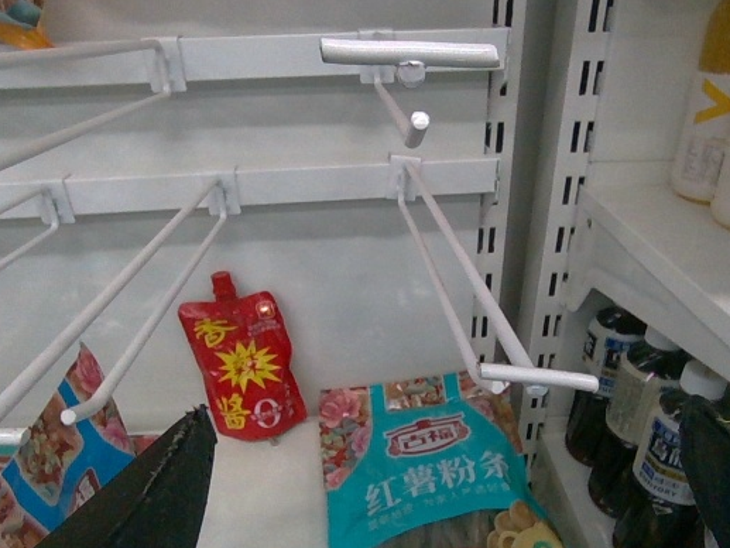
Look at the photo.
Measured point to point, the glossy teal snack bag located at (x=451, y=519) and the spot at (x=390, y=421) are 13.5 centimeters apart.
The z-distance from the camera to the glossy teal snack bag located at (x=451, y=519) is 41.6 centimeters.
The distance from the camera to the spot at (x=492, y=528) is 40.2 centimeters.
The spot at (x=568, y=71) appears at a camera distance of 47.1 centimeters.
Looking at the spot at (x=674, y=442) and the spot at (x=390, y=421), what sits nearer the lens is the spot at (x=674, y=442).
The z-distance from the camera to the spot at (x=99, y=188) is 44.4 centimeters.
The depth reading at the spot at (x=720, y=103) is 42.5 centimeters.
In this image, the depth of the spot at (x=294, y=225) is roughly 49.7 centimeters.
